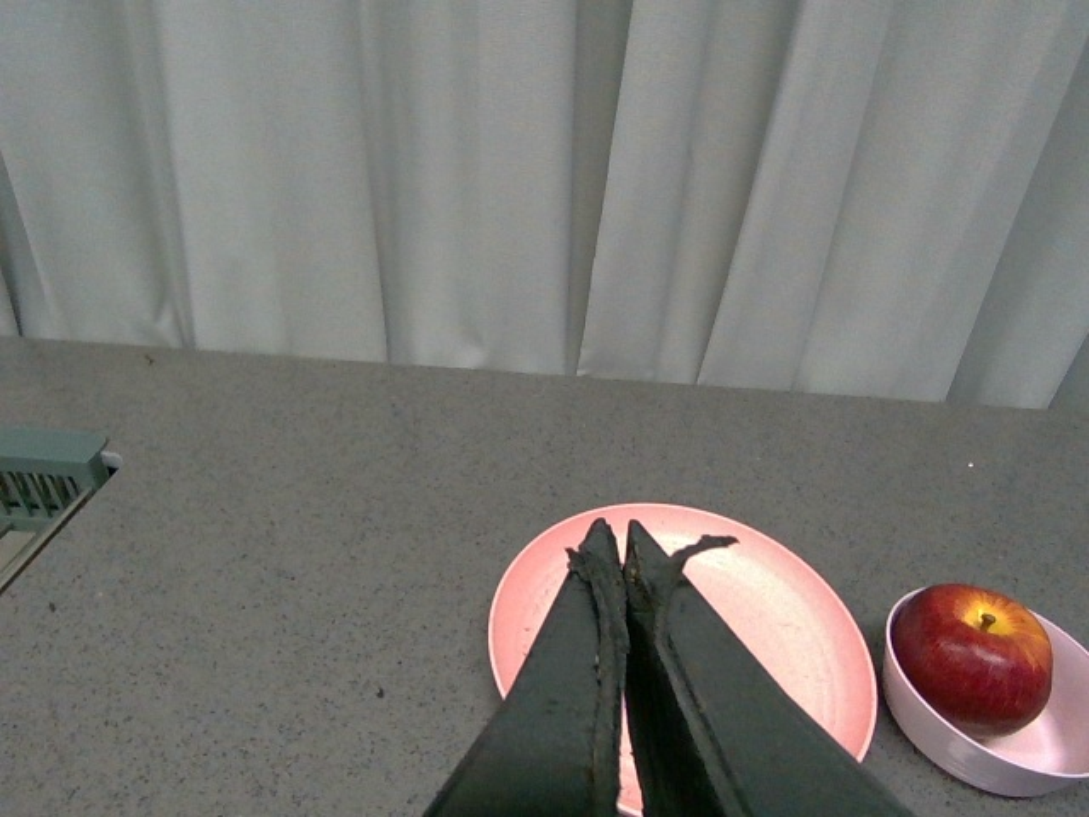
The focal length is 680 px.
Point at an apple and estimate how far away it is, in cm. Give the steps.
Position in the image: (974, 651)
Edge pixels: (928, 702), (1023, 607)
Apparent size = sqrt((1023 - 928)^2 + (702 - 607)^2) = 134 px
Real size ≈ 7.7 cm
Depth = focal length * real size / apparent size = 680 * 7.7 / 134 = 39.1 cm
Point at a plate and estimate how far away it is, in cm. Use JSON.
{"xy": [776, 603], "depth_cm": 45.4}
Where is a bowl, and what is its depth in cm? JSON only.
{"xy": [1008, 770], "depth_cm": 33.7}
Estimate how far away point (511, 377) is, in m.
0.707
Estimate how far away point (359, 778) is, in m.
0.351
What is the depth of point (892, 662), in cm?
38.6
